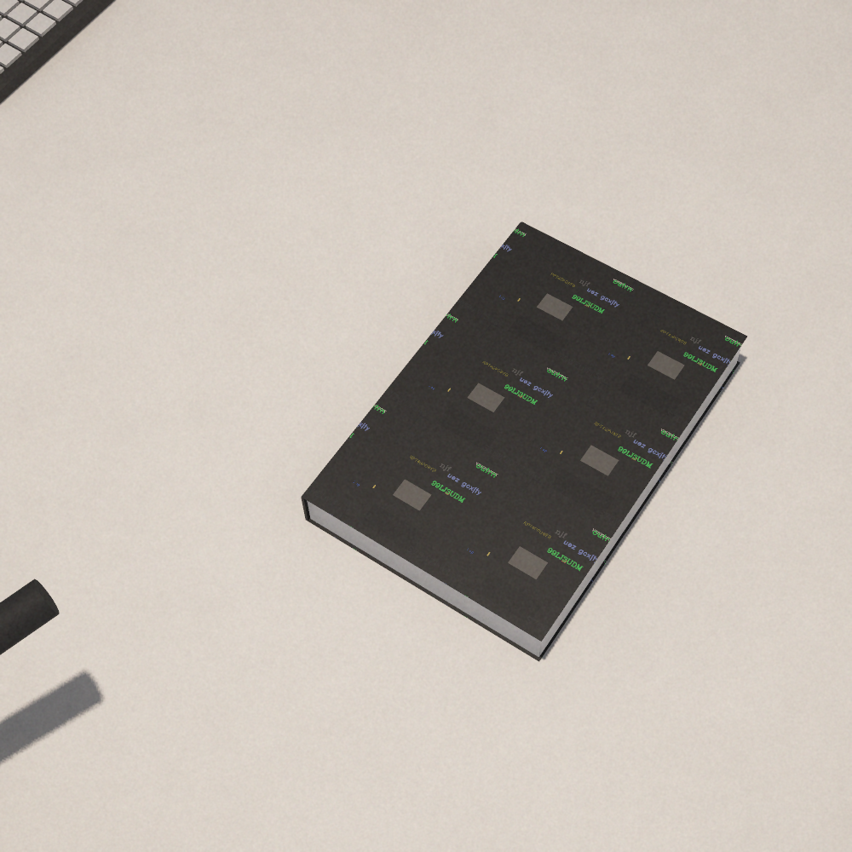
How much is the distance from the book located at (525, 436) to the spot at pixel (626, 347) (m)? No need to be exact. Leave out the unit.

0.09

How much is the distance from the spot at pixel (717, 791) to the spot at pixel (663, 426) (m)? No need to be exact. Leave out the unit.

0.22

How much is the distance from the spot at pixel (515, 284) to the spot at pixel (248, 366) (m)? No need to be exact. Leave out the unit.

0.18

How much is the distance from the spot at pixel (571, 282) to the spot at pixel (683, 817) (m)? No need to be exact. Leave out the unit.

0.35

How far is the book located at (525, 436) from where the picture was taken (m)? No need to be exact. Leave out the unit.

0.94

What's the depth to the spot at pixel (717, 791) (m)? No need to be exact. Leave out the unit.

0.85

So how far away from us is the spot at pixel (626, 347) in this picture (m)? No need to be exact. Leave out the unit.

0.97

